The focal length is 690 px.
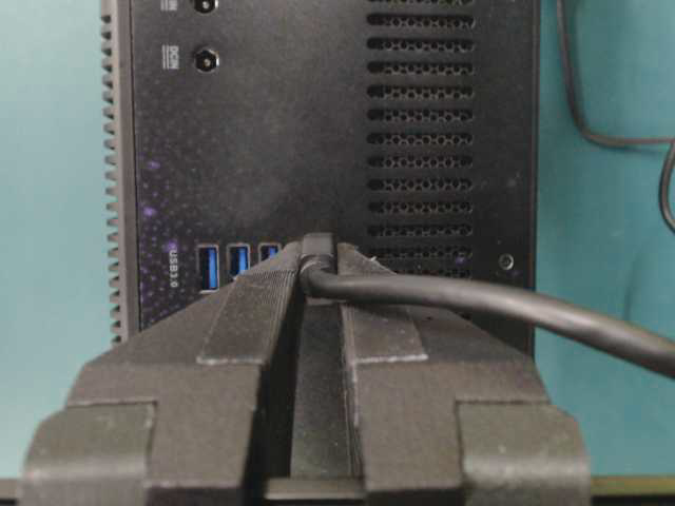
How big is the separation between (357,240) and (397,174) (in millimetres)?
21

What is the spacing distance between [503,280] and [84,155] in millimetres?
243

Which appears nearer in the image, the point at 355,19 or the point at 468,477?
the point at 468,477

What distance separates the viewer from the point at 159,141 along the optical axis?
179 millimetres

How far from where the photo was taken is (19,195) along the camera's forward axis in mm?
355

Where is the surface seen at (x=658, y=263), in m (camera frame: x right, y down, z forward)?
(0.189, 0.000, 0.400)

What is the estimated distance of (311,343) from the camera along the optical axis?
193 millimetres

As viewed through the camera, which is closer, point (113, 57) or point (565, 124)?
point (113, 57)

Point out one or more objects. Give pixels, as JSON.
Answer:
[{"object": "plug", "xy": [316, 250]}]

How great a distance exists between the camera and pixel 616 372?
40.0cm

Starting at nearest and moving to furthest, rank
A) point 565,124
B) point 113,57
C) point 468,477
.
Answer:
point 468,477, point 113,57, point 565,124

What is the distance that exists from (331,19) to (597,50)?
10.12 inches

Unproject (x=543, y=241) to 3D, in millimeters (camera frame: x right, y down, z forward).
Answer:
(120, -12, 394)

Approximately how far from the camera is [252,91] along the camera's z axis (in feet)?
0.593

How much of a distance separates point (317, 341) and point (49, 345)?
22.3cm

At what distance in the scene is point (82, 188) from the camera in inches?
13.89

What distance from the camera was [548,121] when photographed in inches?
15.20

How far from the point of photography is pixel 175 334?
101 millimetres
